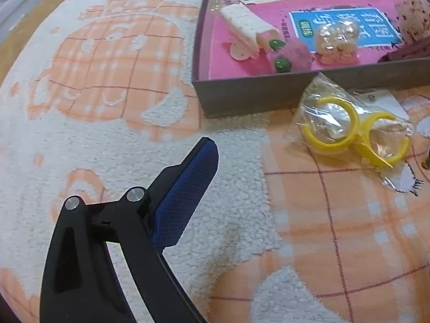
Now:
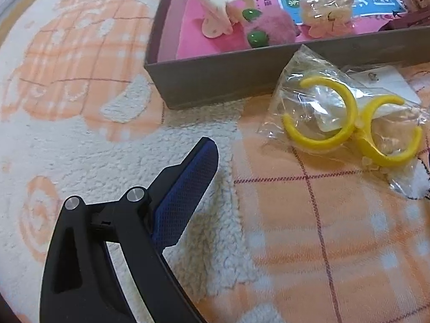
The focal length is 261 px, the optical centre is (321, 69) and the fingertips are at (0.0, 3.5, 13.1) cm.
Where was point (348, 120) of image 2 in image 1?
[352, 130]
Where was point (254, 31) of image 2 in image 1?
[279, 58]
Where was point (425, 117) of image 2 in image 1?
[412, 130]
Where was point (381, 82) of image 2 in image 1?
[378, 102]
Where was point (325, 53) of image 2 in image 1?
[336, 79]
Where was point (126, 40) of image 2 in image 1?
[160, 56]
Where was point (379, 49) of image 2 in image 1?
[378, 76]
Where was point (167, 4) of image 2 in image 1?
[201, 28]
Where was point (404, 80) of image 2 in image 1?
[396, 101]
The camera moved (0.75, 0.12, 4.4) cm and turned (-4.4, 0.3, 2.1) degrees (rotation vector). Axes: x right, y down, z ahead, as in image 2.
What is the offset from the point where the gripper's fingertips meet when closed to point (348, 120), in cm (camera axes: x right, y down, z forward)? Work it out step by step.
In image 1: (352, 130)
Lens distortion: small
With the camera's turn undone = (352, 130) rotated by (4.4, -0.3, -2.1) degrees = (352, 108)
Disparity in y = 108 − 120 = -12 px
Pixels from centre = 108 − 69 = 39 px
Depth = (focal length × move down − pixels from centre × move ahead) / disparity = (261 × 0.12 − 39 × 4.4) / (-12) = (31.32 − 171.6) / (-12) = -140.28 / (-12) = 11.7 cm
Right of the camera = (x − centre x) × depth / focal length = (348 − 321) × 11.7 / 261 = 1.2 cm
Down from the camera = (y − centre y) × depth / focal length = (120 − 69) × 11.7 / 261 = 2.3 cm
Offset = (right, down, depth) − fingertips = (1.2, 2.3, 11.7) − (0.0, 3.5, 13.1) = (1.2, -1.2, -1.4) cm
Between the fingers? maybe
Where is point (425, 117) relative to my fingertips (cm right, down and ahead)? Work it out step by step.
In image 1: (412, 130)
Lens distortion: small
With the camera's turn undone = (412, 130) rotated by (4.4, -0.3, -2.1) degrees = (411, 106)
Disparity in x = 411 − 425 = -14 px
Pixels from centre = 411 − 321 = 90 px
Depth = (focal length × move right − pixels from centre × move ahead) / disparity = (261 × 0.75 − 90 × 4.4) / (-14) = (195.75 − 396) / (-14) = -200.25 / (-14) = 14.3 cm
Right of the camera ≈ 6.1 cm
Down from the camera ≈ 2.8 cm
Offset = (right, down, depth) − fingertips = (6.1, 2.8, 14.3) − (0.0, 3.5, 13.1) = (6.1, -0.7, 1.2) cm
Between the fingers? no
